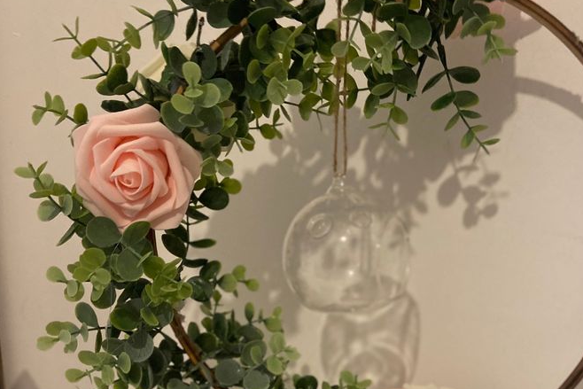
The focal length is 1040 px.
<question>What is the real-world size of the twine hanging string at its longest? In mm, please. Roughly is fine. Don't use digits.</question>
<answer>One hundred three millimetres.</answer>
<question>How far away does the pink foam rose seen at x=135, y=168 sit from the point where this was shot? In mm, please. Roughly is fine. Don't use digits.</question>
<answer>Five hundred twenty-one millimetres.</answer>
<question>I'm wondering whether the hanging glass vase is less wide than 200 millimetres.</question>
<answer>Yep.</answer>
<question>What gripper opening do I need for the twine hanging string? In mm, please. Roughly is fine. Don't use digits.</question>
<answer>Six millimetres.</answer>
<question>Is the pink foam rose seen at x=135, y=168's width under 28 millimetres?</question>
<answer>Nope.</answer>
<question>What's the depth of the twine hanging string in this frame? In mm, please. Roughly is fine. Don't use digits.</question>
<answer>Six hundred twenty millimetres.</answer>
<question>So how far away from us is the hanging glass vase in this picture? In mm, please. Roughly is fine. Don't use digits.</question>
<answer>Six hundred thirteen millimetres.</answer>
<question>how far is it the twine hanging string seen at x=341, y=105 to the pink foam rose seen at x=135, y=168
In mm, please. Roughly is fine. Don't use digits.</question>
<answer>One hundred fifty-four millimetres.</answer>
